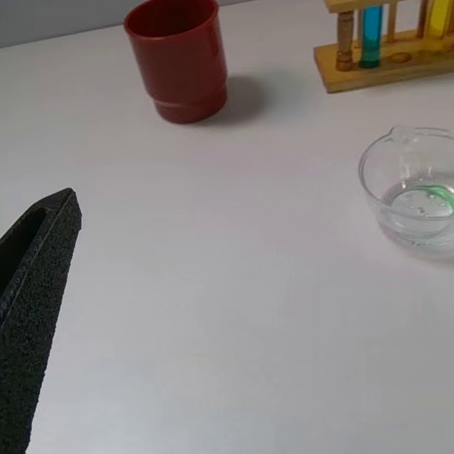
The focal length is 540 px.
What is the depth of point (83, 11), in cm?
64.2
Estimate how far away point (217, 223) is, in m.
0.407
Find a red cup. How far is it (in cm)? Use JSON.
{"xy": [183, 48], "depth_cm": 43.6}
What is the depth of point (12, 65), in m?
0.609
